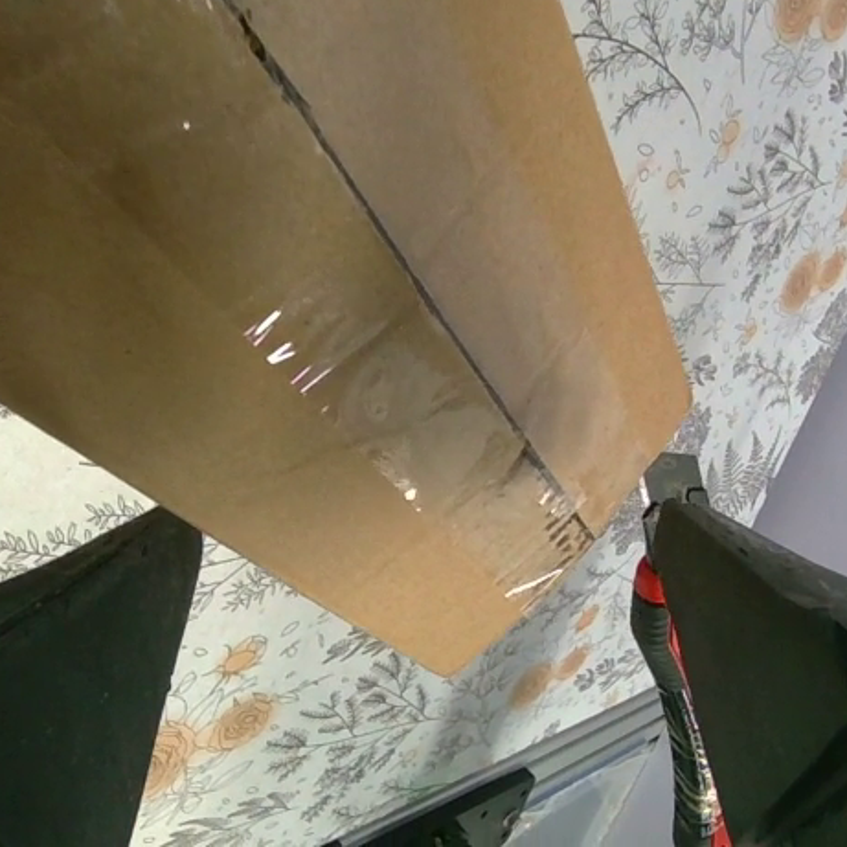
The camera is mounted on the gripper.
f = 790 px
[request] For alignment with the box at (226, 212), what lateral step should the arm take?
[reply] Just about 1.0 inches left.
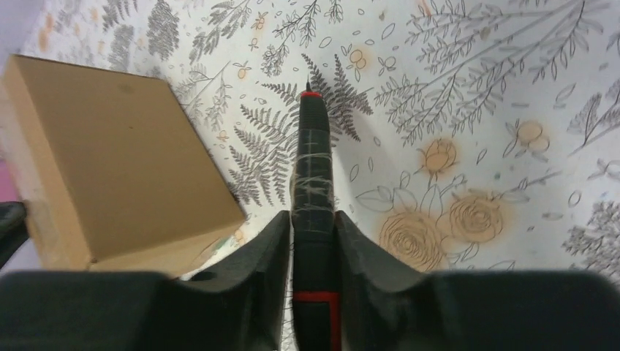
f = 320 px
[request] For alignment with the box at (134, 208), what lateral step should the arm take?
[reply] Just about 4.6 inches left.
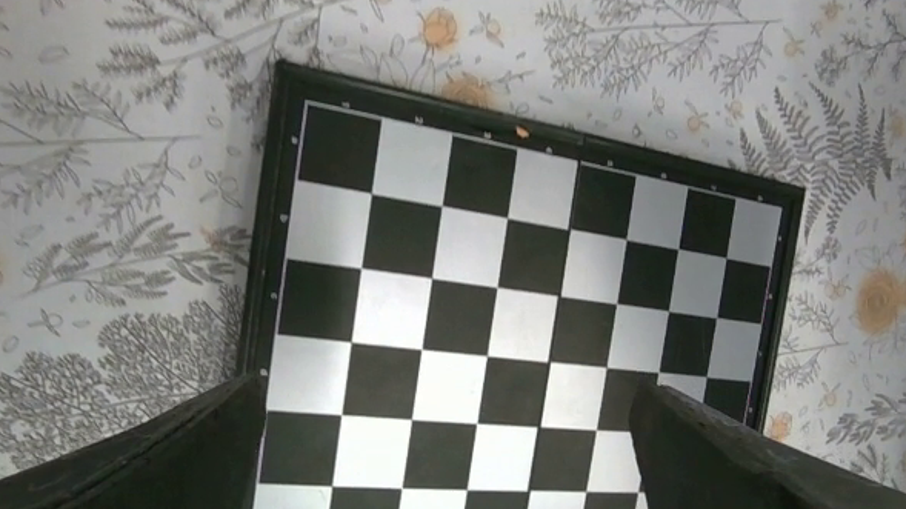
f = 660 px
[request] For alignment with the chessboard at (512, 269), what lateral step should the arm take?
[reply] Just about 1.2 inches right.
